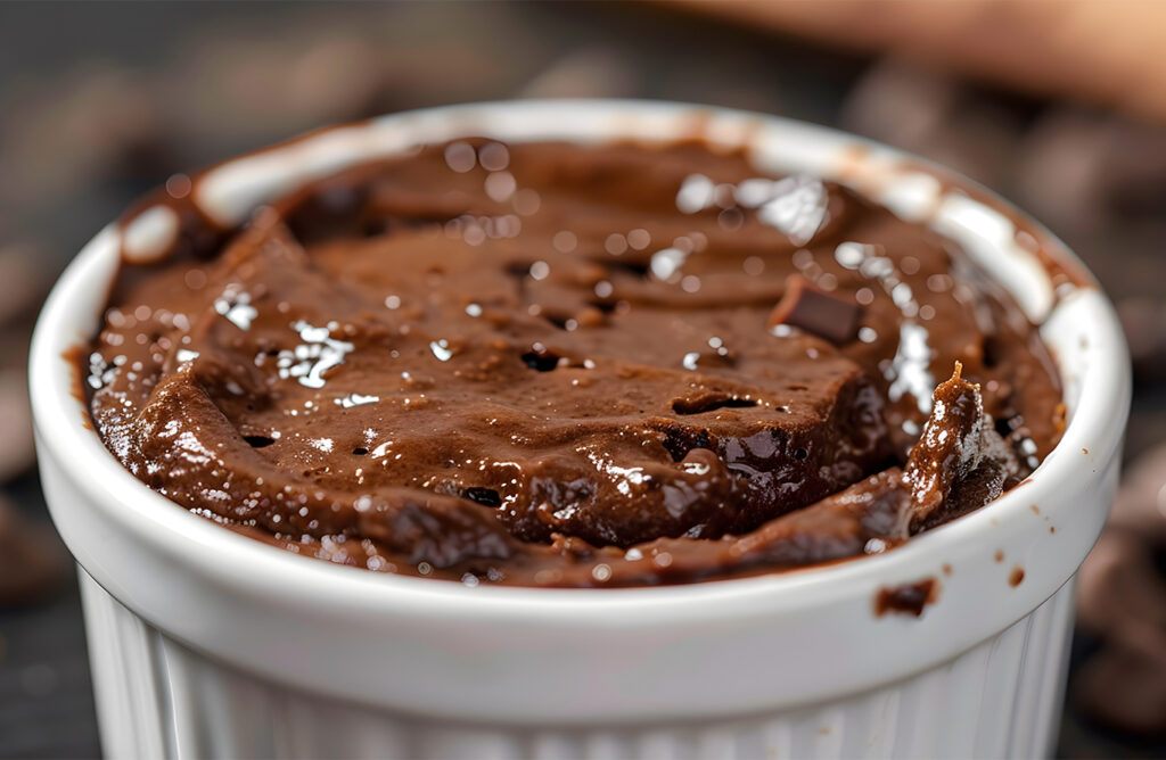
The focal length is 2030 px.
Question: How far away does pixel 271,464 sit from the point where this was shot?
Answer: Around 163 millimeters

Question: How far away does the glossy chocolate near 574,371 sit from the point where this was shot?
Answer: Around 176 millimeters

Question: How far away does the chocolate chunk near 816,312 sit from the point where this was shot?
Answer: Around 184 millimeters

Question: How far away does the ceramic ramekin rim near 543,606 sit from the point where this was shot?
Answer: Around 146 millimeters

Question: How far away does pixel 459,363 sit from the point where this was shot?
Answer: Around 176 millimeters

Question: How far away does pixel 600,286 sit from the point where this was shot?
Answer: Around 193 millimeters

